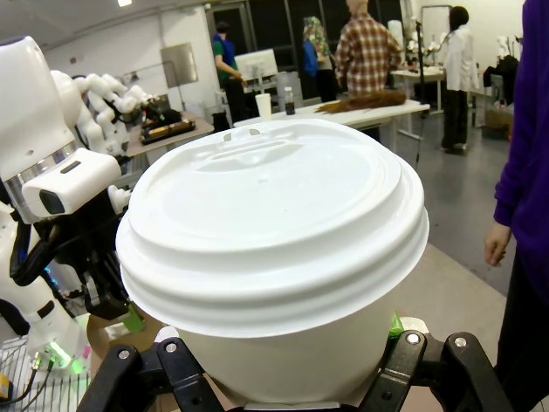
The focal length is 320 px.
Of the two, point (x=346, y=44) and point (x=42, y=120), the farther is point (x=346, y=44).
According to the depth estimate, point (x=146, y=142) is 1.98 meters from the camera.
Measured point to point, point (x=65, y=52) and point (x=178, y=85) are 2.49 meters apart.
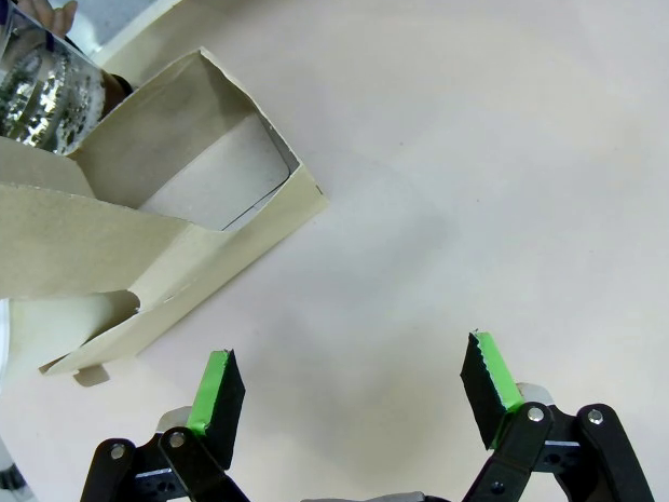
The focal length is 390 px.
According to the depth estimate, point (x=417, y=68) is 0.24 meters from the camera.
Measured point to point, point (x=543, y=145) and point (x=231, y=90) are 0.20 meters apart.
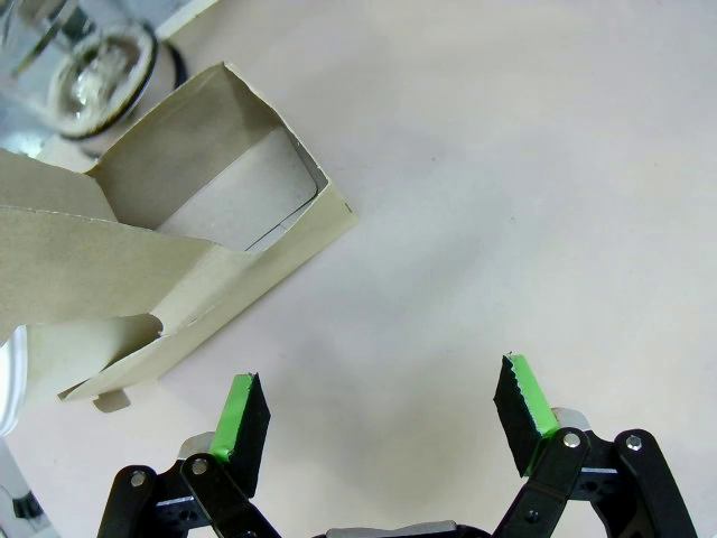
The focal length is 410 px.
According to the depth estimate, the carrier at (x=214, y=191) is 0.25 meters from the camera.
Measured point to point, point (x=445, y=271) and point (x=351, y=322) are 0.06 meters apart.
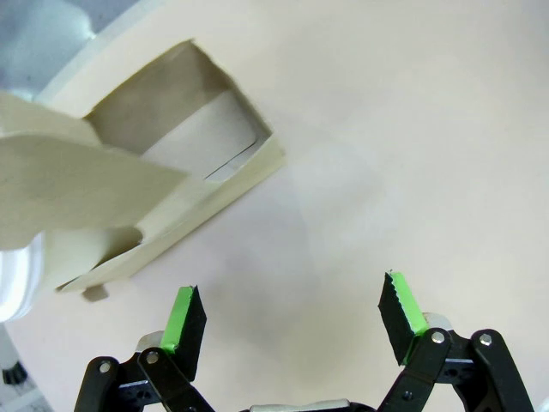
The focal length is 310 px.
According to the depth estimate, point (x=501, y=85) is 0.22 meters from the camera.
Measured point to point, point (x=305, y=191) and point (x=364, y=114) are 0.08 meters apart.
